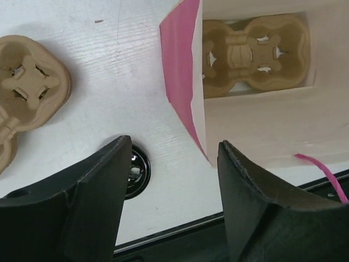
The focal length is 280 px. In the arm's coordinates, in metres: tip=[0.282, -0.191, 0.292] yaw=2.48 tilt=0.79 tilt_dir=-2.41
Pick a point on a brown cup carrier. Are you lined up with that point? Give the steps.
Brown cup carrier: pixel (254, 54)
Going straight down, the gripper lands at: (151, 103)
Gap right in the image ~ 0.158 m
Gap up in the image ~ 0.076 m
Image right, in the arm's axes = (cos(yaw), sin(yaw)) = (cos(2.48), sin(2.48)) = (-0.789, 0.614)
Image up, in the arm's axes = (-sin(yaw), cos(yaw)) = (-0.614, -0.789)
Move = gap right * image right + gap up * image up = 0.158 * (-0.789, 0.614) + 0.076 * (-0.614, -0.789) = (-0.171, 0.037) m
Goal = tip + move = (0.282, -0.191) + (-0.171, 0.037) = (0.111, -0.154) m
Distance to move = sqrt((-0.171)**2 + 0.037**2) = 0.175 m
Lined up (within 0.02 m)? 0.175 >= 0.02, so no
